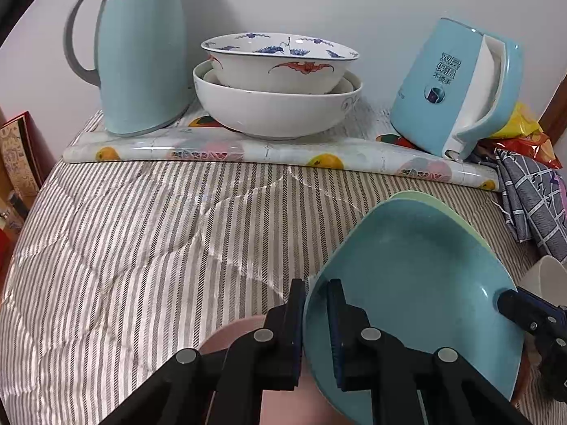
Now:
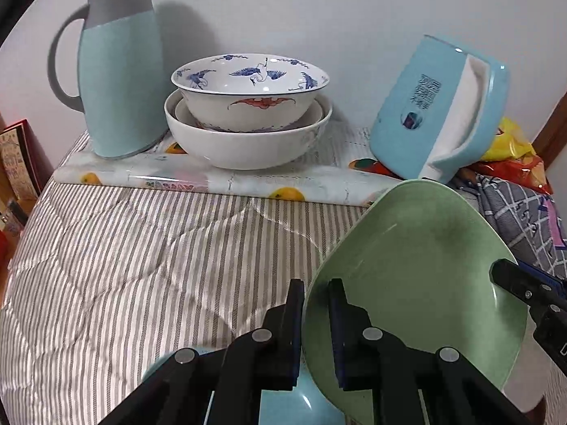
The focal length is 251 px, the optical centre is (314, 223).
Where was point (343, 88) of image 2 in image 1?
[362, 68]
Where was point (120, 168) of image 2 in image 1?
[140, 141]
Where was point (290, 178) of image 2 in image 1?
[328, 146]
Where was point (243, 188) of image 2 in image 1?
[281, 155]
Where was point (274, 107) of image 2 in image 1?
[314, 73]
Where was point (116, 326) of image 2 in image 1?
[142, 308]
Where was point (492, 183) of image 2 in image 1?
[509, 155]
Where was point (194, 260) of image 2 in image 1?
[233, 228]
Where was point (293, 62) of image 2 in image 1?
[316, 41]
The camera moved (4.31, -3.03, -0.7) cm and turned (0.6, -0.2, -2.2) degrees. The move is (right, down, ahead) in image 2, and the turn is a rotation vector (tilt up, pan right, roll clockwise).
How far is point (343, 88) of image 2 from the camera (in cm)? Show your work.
In image 1: (362, 68)
Lens distortion: too large to triangulate
Depth by eye ≈ 36.1 cm
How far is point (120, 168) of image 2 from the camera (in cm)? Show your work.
In image 1: (140, 141)
Lens distortion: too large to triangulate
Depth by eye ≈ 22.0 cm
